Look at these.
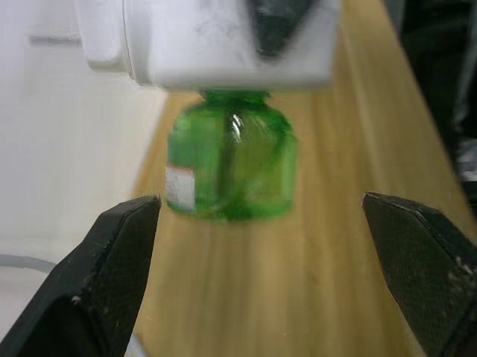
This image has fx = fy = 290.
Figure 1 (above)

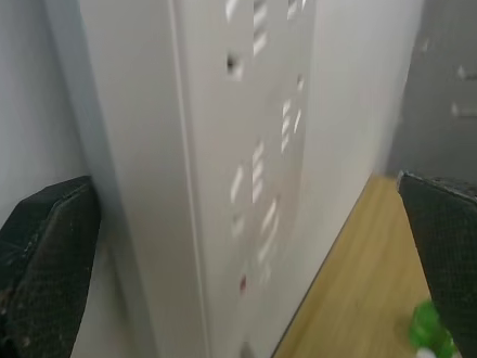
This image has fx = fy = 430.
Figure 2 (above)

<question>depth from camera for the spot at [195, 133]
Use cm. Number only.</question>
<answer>7.7</answer>
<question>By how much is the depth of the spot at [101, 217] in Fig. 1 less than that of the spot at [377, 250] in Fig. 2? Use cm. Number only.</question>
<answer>37.1</answer>
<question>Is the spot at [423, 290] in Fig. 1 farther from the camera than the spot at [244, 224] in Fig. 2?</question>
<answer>no</answer>
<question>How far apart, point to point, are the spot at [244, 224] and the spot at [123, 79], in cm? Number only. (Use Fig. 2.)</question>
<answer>5.3</answer>
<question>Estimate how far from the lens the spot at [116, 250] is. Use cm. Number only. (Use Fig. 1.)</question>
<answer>6.7</answer>
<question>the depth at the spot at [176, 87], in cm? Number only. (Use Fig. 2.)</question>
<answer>7.1</answer>
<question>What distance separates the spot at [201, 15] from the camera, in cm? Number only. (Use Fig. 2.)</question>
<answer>7.0</answer>
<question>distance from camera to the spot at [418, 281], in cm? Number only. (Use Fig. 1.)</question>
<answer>7.2</answer>
